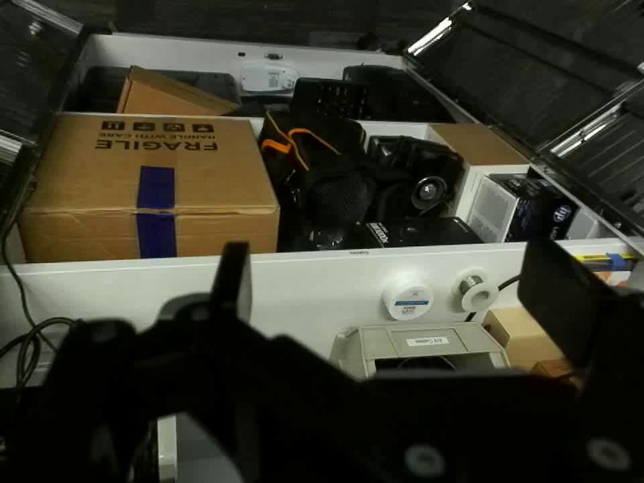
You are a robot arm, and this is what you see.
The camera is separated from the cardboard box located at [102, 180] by 26 inches.
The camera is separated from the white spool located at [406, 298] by 27 inches.
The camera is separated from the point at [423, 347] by 26 inches.
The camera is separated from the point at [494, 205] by 35 inches.
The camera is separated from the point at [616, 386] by 3 inches.
